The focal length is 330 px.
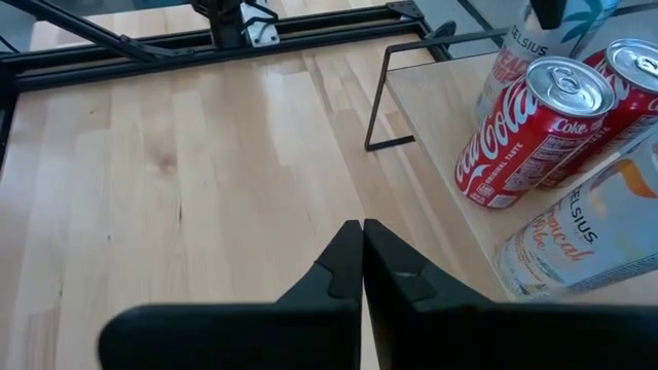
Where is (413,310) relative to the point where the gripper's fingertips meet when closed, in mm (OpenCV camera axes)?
(5, 5, -48)

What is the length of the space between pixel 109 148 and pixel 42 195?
10.2 cm

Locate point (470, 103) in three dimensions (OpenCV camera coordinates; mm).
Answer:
(159, -92, 370)

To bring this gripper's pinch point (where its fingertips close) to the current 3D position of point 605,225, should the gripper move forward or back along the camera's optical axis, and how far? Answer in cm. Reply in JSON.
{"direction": "forward", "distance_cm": 6.6}

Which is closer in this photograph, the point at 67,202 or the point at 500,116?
the point at 500,116

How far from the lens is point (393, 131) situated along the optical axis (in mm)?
536

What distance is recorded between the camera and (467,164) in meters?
0.29

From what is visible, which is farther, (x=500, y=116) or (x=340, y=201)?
(x=340, y=201)

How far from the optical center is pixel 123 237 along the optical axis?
42.2cm

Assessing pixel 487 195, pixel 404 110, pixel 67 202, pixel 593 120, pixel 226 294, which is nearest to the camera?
pixel 593 120

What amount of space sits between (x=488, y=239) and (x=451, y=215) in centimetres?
17.8

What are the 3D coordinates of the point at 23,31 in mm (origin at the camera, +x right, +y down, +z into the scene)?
(-537, -273, 587)

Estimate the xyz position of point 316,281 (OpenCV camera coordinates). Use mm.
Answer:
(-2, 19, 67)

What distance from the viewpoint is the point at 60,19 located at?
46.4cm

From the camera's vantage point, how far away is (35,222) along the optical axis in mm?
427

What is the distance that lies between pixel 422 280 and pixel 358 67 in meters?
0.59

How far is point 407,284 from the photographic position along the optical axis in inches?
2.64

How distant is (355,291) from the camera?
2.51 inches

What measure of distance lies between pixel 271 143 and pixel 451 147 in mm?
274

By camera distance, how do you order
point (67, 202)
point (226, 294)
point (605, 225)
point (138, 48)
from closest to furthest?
point (605, 225), point (226, 294), point (67, 202), point (138, 48)

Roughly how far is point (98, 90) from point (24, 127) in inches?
4.57

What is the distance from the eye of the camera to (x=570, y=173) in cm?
28.7

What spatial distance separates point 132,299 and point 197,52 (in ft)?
1.36

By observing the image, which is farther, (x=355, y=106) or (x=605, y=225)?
(x=355, y=106)

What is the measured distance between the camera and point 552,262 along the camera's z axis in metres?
0.21

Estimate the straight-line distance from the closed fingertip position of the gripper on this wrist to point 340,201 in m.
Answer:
0.36

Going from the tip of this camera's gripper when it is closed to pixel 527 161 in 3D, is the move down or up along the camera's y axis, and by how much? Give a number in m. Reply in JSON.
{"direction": "up", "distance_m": 0.036}
